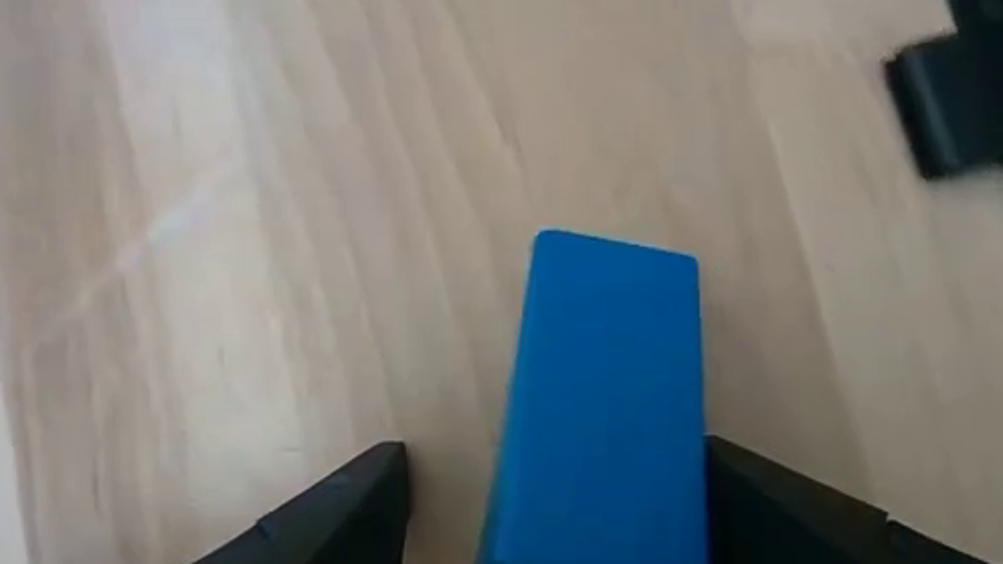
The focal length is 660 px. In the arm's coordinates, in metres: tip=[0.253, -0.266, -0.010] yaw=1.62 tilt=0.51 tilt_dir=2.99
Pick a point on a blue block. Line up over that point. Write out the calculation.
Blue block: at (601, 423)
Going straight down, the gripper lands at: (539, 479)
Error right in the image ~ 0.004 m
Error up in the image ~ 0.008 m
Image right, in the arm's axes = (cos(yaw), sin(yaw)) = (cos(1.62), sin(1.62)) = (-0.049, 0.999)
Image up, in the arm's axes = (-sin(yaw), cos(yaw)) = (-0.999, -0.049)
Move = error right * image right + error up * image up = 0.004 * (-0.049, 0.999) + 0.008 * (-0.999, -0.049) = (-0.008, 0.004) m
New position = tip + move = (0.253, -0.266) + (-0.008, 0.004) = (0.245, -0.262) m
Distance to move = sqrt((-0.008)**2 + 0.004**2) = 0.009 m
Lined up before the move (within 0.02 m)? 0.009 < 0.02, so yes
